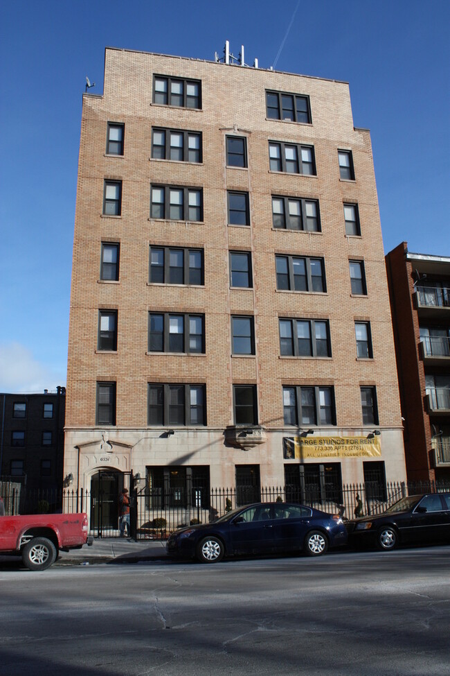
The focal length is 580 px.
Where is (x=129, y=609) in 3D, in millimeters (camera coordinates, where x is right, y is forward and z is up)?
(-1359, 8258, -3865)

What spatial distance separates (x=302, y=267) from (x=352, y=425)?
7.74 meters

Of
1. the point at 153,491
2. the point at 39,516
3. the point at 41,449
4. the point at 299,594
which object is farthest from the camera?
the point at 41,449

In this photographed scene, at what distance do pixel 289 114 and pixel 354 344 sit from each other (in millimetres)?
12726

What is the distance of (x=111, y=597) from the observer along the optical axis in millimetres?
9336

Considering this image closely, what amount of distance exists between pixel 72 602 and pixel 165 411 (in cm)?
1535

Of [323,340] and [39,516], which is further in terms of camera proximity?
[323,340]

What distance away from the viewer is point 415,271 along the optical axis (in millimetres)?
30203

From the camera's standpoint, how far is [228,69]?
2991 cm

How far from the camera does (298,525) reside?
50.4 feet

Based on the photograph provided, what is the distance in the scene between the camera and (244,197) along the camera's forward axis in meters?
28.1

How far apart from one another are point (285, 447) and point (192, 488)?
440 centimetres

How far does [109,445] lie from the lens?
2322 cm

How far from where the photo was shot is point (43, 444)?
55719mm

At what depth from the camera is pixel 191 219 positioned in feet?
88.8

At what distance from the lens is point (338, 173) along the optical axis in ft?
97.8

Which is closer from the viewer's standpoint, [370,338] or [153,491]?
[153,491]

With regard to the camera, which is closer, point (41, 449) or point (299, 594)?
point (299, 594)

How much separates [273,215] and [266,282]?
367 cm

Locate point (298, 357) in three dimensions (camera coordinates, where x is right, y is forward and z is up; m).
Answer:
(3.35, 26.30, -0.88)

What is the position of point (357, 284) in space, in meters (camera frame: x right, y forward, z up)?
(6.54, 28.52, 2.63)

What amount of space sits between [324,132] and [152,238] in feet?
37.2

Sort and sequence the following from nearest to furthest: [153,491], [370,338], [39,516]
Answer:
1. [39,516]
2. [153,491]
3. [370,338]
